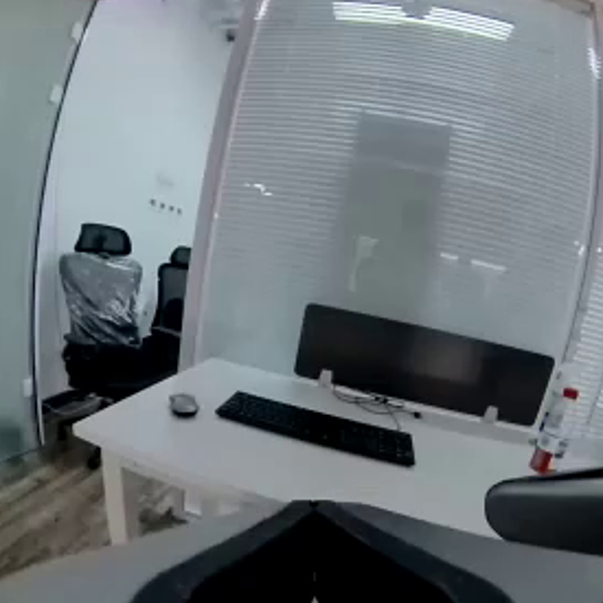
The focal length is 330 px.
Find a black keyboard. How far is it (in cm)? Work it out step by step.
Location: (272, 415)
Endpoints: (221, 404), (413, 451)
Size in pixels = sqrt((413 - 221)^2 + (451 - 404)^2) = 198 px
True size ≈ 44.0 cm
Depth = focal length * true size / size in pixels = 330 * 44.0 / 198 = 73.3 cm
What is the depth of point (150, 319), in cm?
238.8
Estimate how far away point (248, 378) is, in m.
1.002
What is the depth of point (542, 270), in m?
0.897
